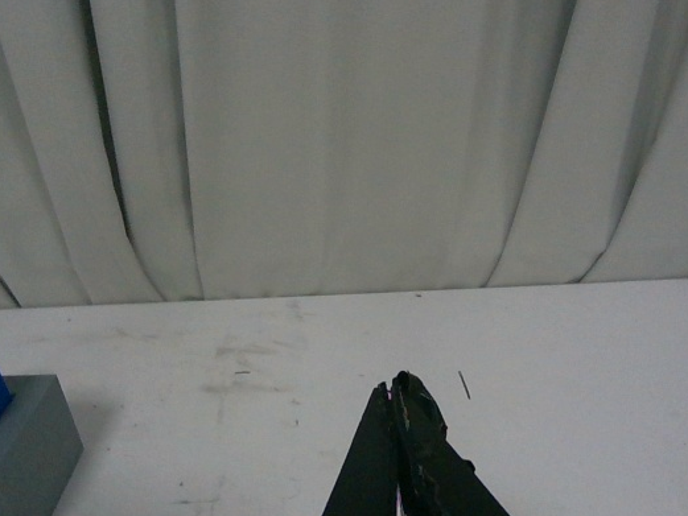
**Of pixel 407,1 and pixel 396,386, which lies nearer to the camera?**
Pixel 396,386

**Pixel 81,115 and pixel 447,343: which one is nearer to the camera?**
Pixel 81,115

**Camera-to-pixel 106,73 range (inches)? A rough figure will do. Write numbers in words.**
Eighteen inches

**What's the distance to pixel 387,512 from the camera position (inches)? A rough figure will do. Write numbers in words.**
Three inches

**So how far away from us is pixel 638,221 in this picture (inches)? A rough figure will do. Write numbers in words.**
Twenty-three inches

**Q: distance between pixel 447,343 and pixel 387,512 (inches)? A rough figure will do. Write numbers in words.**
Nineteen inches

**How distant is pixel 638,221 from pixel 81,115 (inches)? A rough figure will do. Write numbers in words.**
Twenty-three inches

